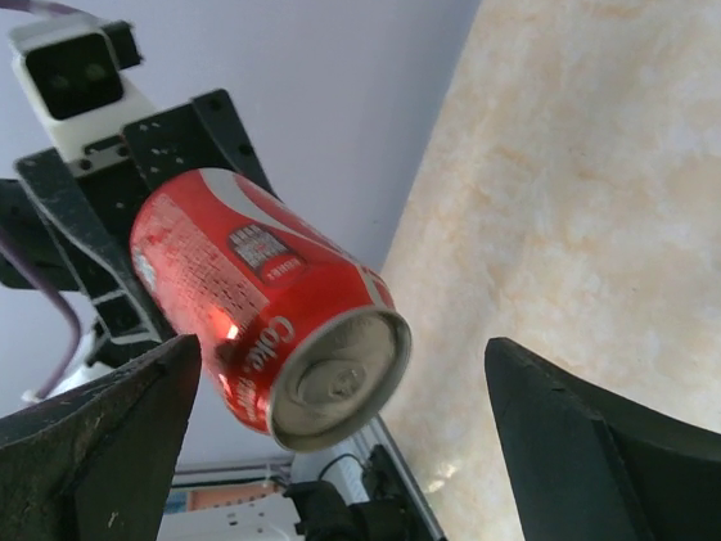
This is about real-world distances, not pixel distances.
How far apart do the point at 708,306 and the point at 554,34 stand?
0.915 feet

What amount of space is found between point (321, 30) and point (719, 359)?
501 mm

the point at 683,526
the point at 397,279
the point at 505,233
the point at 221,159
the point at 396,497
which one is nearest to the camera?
the point at 683,526

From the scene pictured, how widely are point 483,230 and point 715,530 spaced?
1.566 feet

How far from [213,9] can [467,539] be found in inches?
23.92

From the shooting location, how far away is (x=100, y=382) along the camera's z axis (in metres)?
0.10

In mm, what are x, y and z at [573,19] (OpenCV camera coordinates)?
(188, -221, 440)

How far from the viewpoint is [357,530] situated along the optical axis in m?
0.55

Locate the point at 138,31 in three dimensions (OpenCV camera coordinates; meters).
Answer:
(-0.230, -0.247, 0.513)

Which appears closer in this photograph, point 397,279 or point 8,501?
point 8,501

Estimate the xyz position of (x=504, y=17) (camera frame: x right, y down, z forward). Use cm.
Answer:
(15.0, -26.4, 52.2)

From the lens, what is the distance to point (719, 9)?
1.095ft

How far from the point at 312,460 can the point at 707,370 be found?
65.3 cm

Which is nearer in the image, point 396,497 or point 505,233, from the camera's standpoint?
point 505,233

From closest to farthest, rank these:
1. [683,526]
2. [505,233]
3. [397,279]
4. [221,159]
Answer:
[683,526]
[221,159]
[505,233]
[397,279]

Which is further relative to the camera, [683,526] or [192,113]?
[192,113]

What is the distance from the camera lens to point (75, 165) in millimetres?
257

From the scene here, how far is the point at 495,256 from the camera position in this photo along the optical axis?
50.4cm

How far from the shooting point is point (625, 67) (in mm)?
392

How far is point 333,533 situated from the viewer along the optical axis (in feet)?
1.72

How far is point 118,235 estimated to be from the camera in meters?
0.27

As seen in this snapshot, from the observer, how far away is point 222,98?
0.27 m

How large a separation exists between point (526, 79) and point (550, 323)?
236mm
